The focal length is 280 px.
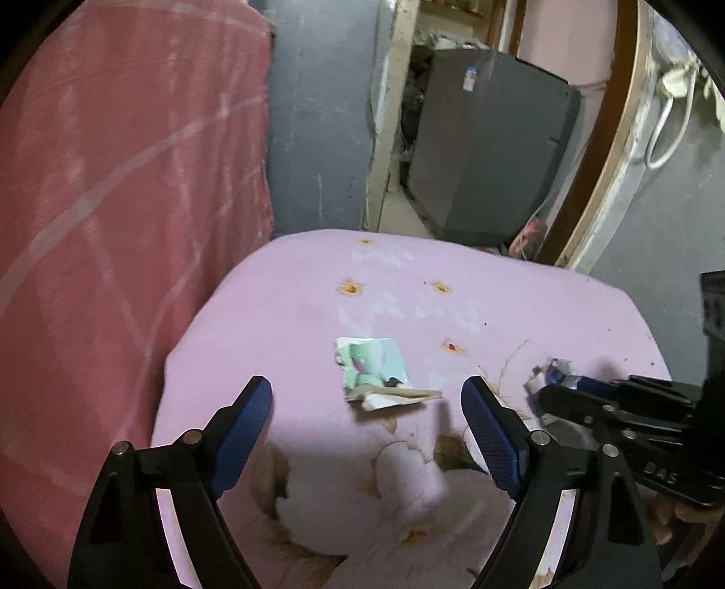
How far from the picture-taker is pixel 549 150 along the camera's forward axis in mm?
806

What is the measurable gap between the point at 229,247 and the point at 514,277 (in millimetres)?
306

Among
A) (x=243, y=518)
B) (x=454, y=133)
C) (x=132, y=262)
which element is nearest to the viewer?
(x=243, y=518)

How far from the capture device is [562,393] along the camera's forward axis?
0.124 meters

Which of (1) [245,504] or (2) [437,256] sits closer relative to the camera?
(1) [245,504]

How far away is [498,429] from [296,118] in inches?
21.50

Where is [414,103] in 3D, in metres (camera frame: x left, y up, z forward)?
(-0.257, 1.035, 1.136)

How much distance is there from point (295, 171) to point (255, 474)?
1.770 ft

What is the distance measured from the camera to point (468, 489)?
0.340 ft

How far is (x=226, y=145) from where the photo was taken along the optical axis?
0.757 ft

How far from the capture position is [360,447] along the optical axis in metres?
0.114

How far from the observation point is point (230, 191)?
273mm

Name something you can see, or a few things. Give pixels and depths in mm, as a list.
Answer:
- crumpled white wrapper [546,369]: 164 mm
- pink floral cloth [281,312]: 163 mm

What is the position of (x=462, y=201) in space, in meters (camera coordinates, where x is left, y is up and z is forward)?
(-0.382, 0.404, 0.985)

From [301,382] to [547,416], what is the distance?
0.492ft

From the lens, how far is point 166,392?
0.408 feet

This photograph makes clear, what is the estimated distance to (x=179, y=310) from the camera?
0.185 m

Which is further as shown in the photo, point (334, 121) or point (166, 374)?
point (334, 121)
